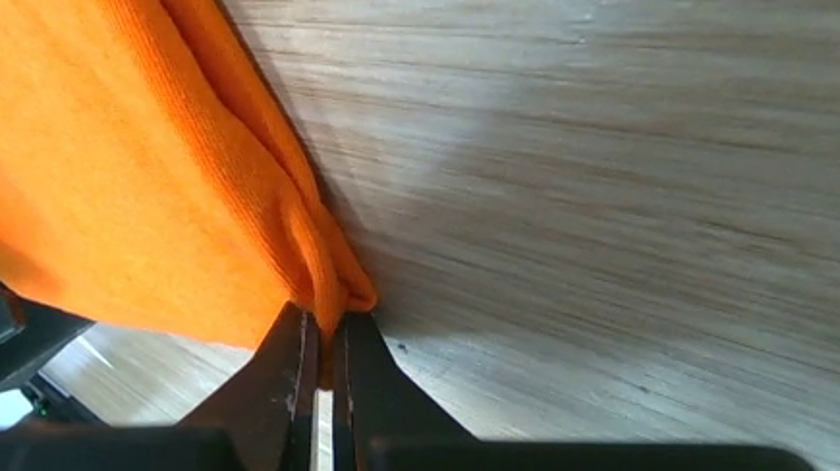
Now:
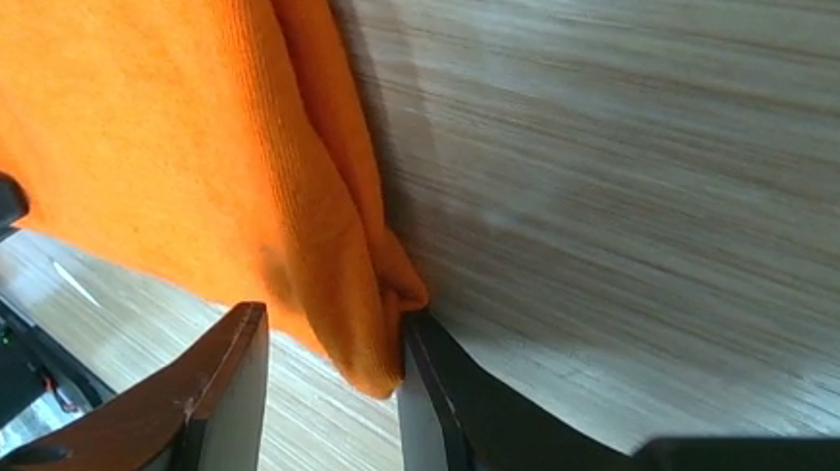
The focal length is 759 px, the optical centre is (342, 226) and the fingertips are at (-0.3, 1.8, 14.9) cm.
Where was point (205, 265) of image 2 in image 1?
[188, 301]
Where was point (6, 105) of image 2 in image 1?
[2, 175]
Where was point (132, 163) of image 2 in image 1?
[101, 211]
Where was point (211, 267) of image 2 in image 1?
[192, 301]
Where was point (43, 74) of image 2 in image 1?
[14, 138]
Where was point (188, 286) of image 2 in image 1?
[184, 331]
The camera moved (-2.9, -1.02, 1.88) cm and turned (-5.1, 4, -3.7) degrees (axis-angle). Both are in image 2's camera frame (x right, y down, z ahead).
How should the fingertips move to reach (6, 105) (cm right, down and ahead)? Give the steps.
Match in image 1: (2, 175)
Lens distortion: small
With the camera's turn undone = (2, 175) rotated by (5.1, -4, 3.7) degrees = (-62, 79)
Disparity in x = -62 - 6 = -68 px
Pixels from centre = -62 - 342 = -404 px
Depth = (focal length * move right - pixels from centre * move ahead) / disparity = (759 * (-2.9) - (-404) * 1.88) / (-68) = (-2201.1 - (-759.52)) / (-68) = -1441.58 / (-68) = 21.2 cm
Right of the camera = (x - centre x) * depth / focal length = (6 - 342) * 21.2 / 759 = -9.4 cm
Down from the camera = (y - centre y) * depth / focal length = (105 - 226) * 21.2 / 759 = -3.4 cm
From the fingertips = (right, down, depth) - fingertips = (-9.4, -3.4, 21.2) - (-0.3, 1.8, 14.9) = (-9.1, -5.2, 6.3) cm
Between the fingers? no
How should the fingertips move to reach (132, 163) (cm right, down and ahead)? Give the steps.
Match in image 1: (101, 211)
Lens distortion: small
With the camera's turn undone = (101, 211) rotated by (5.1, -4, 3.7) degrees = (43, 124)
Disparity in x = 43 - 132 = -89 px
Pixels from centre = 43 - 342 = -299 px
Depth = (focal length * move right - pixels from centre * move ahead) / disparity = (759 * (-2.9) - (-299) * 1.88) / (-89) = (-2201.1 - (-562.12)) / (-89) = -1638.98 / (-89) = 18.4 cm
Right of the camera = (x - centre x) * depth / focal length = (132 - 342) * 18.4 / 759 = -5.1 cm
Down from the camera = (y - centre y) * depth / focal length = (163 - 226) * 18.4 / 759 = -1.5 cm
From the fingertips = (right, down, depth) - fingertips = (-5.1, -1.5, 18.4) - (-0.3, 1.8, 14.9) = (-4.8, -3.3, 3.5) cm
Between the fingers? no
